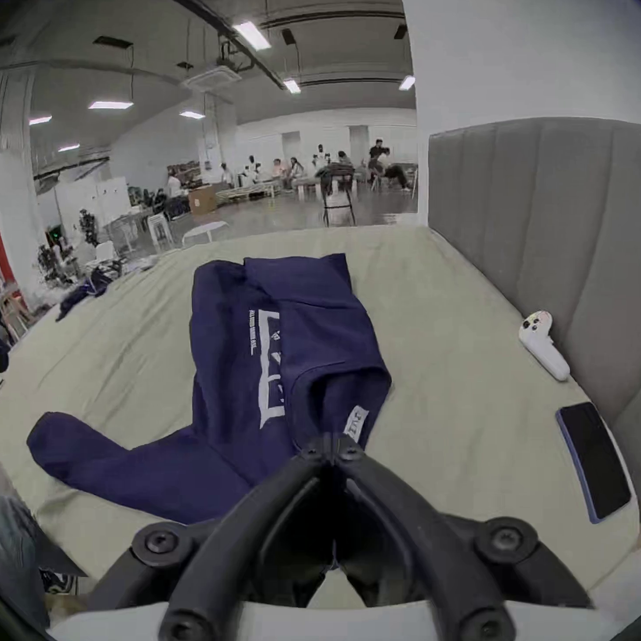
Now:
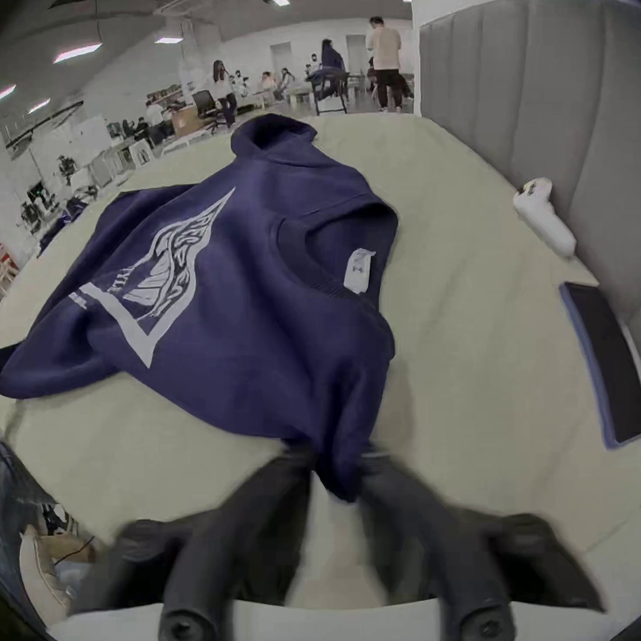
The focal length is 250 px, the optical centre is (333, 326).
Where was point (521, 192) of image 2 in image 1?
[526, 325]
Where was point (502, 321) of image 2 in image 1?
[511, 457]
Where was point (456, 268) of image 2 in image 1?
[478, 418]
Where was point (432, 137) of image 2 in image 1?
[444, 260]
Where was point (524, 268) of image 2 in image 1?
[528, 405]
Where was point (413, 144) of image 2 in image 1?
[429, 273]
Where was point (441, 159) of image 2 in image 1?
[456, 291]
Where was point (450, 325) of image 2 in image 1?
[475, 468]
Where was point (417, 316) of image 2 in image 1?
[452, 465]
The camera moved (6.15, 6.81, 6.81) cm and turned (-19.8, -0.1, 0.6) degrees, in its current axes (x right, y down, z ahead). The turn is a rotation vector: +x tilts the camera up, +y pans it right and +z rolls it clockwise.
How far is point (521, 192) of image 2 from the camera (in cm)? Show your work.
Same point in image 1: (526, 325)
Lens distortion: too large to triangulate
Depth ≈ 25.2 cm
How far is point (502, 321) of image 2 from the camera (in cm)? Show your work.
Same point in image 1: (511, 457)
Lens distortion: too large to triangulate
Depth ≈ 17.3 cm
